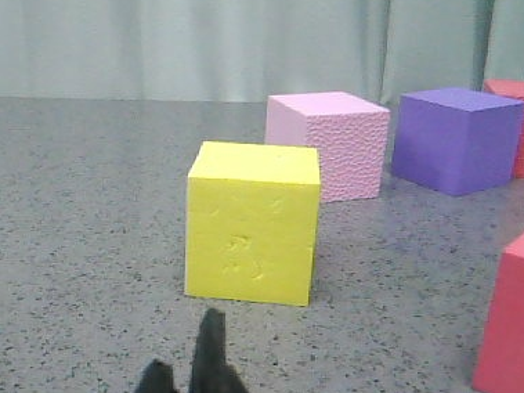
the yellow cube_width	2.3 inches
